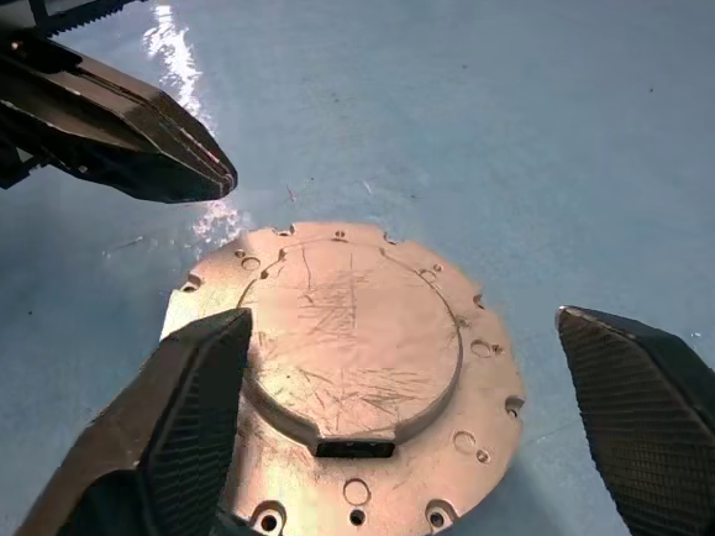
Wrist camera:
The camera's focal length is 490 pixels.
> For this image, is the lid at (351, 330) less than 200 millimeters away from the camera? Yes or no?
Yes
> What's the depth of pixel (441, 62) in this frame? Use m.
0.329 meters
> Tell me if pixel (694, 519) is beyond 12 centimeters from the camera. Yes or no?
No
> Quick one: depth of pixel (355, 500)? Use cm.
9.7 centimeters
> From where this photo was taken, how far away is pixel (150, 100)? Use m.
0.133 meters
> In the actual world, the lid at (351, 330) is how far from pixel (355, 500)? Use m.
0.037 meters
